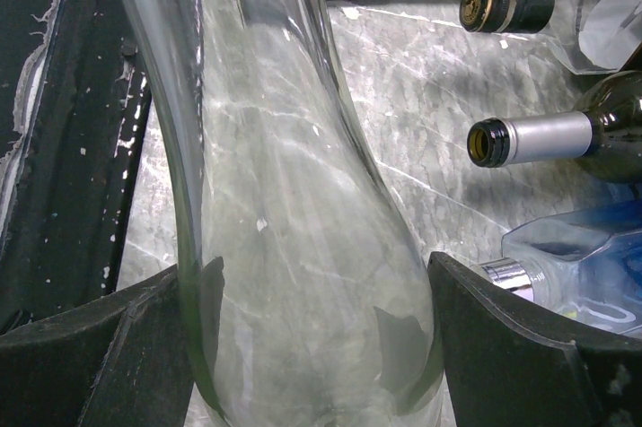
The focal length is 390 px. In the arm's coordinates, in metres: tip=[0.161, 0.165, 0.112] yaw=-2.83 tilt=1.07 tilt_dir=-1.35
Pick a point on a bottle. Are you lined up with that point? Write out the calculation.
Bottle: pixel (633, 134)
Where the gripper would land if it went straight down: (303, 272)
Error right in the picture ~ 0.193 m
Error up in the picture ~ 0.081 m
Picture right, in the arm's axes = (cos(yaw), sin(yaw)) = (cos(-2.83), sin(-2.83)) = (-0.952, -0.307)
Picture up, in the arm's axes = (-sin(yaw), cos(yaw)) = (0.307, -0.952)
Move = error right * picture right + error up * picture up = 0.193 * (-0.952, -0.307) + 0.081 * (0.307, -0.952) = (-0.159, -0.136) m
Goal = tip + move = (0.161, 0.165) + (-0.159, -0.136) = (0.002, 0.029) m
Length of the move = sqrt((-0.159)**2 + (-0.136)**2) = 0.209 m
Lined up (within 0.02 m)? 0.209 >= 0.02, so no
